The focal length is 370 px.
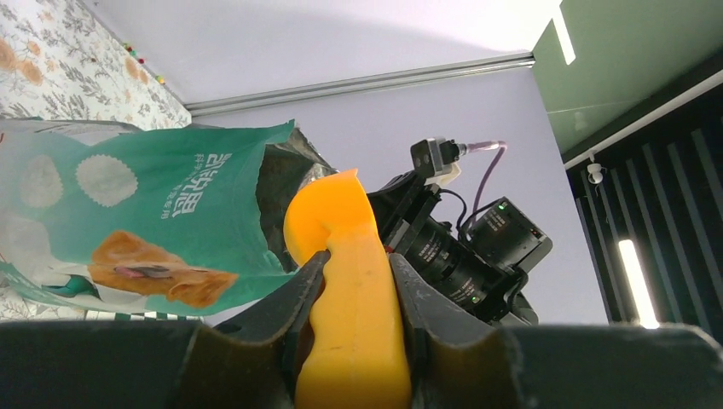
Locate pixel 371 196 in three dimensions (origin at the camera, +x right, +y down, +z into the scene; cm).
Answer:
(0.8, -1.1, 34.8)

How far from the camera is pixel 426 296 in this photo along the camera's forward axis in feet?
0.302

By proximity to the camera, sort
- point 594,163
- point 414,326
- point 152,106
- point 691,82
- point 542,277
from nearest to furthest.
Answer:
point 414,326, point 152,106, point 542,277, point 691,82, point 594,163

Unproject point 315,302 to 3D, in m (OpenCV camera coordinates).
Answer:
(-0.013, 0.024, 0.096)

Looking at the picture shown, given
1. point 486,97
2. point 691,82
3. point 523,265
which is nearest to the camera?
point 523,265

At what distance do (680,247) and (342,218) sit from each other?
2444 millimetres

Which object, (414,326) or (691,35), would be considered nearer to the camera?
(414,326)

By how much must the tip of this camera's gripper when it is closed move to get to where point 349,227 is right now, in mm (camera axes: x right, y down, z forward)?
(-4, -10, 14)

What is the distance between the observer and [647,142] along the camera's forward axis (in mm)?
2093

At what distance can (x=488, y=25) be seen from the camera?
0.856 meters

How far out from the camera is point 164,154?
0.287 meters

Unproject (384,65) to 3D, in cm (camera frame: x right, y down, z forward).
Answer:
(5.6, -37.5, 95.6)

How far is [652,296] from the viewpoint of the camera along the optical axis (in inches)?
83.99

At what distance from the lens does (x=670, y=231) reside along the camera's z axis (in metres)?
1.972

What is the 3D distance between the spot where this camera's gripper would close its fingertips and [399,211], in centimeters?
20.2

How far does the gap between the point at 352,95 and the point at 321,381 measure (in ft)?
3.279

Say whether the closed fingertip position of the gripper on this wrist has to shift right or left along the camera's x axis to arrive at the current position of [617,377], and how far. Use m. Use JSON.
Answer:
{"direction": "right", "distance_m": 0.027}

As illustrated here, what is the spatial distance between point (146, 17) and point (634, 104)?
2.336 meters

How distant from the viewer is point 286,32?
0.779 metres

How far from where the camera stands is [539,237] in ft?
1.165

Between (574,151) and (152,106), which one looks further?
(574,151)

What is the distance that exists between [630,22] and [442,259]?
1618 millimetres

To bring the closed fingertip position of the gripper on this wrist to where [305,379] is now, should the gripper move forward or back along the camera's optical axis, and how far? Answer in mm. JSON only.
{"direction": "back", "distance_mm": 80}

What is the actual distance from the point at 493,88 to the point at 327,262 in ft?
3.332

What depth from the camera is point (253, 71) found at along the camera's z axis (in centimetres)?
88.8

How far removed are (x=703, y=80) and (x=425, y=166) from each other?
2.022 metres

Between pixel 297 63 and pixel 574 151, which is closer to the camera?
pixel 297 63
